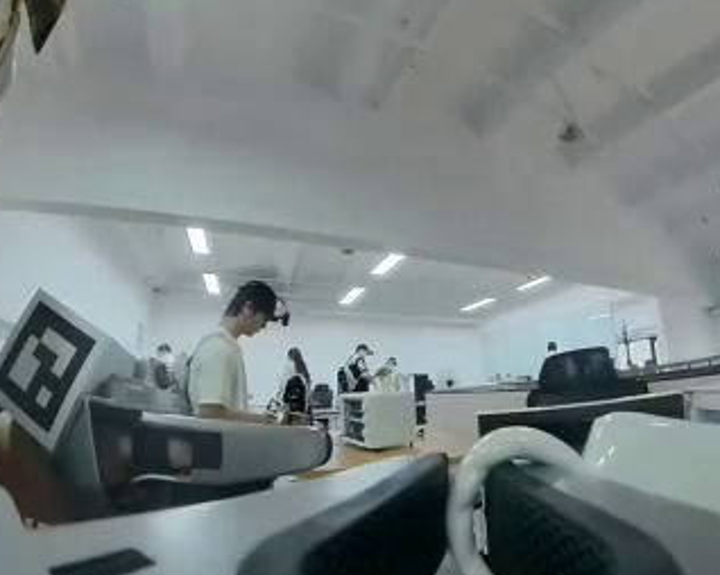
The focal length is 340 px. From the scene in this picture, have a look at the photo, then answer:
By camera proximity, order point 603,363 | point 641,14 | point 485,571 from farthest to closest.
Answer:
1. point 641,14
2. point 603,363
3. point 485,571

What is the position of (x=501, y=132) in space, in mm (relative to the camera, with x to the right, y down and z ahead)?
(1415, -1687, 3224)

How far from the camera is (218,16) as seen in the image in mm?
2248

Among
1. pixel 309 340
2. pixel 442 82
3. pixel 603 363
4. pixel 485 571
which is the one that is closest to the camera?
pixel 485 571

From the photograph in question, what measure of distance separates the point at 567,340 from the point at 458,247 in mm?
2867

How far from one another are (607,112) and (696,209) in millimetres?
2361

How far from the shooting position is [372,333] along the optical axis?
19.777 feet

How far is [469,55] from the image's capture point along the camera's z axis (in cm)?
247.8

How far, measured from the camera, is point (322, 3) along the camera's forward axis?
209.7 cm

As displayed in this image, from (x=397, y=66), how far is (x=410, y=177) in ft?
3.217

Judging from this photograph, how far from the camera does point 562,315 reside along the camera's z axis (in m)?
4.659

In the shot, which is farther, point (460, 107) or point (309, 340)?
point (309, 340)

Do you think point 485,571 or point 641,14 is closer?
point 485,571

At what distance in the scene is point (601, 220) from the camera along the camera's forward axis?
3.674 metres

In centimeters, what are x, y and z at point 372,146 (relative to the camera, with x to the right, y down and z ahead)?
(6.8, -128.0, 303.6)

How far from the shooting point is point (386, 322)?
6.003m

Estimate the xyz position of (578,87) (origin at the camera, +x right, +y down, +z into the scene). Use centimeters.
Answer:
(191.9, -196.1, 248.7)

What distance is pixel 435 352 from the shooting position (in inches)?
218.96

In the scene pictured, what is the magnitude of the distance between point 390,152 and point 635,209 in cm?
378.8

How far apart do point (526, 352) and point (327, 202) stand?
12.488 ft

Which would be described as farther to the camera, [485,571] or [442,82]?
[442,82]

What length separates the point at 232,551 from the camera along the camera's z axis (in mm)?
59

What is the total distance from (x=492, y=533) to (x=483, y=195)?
3565 millimetres
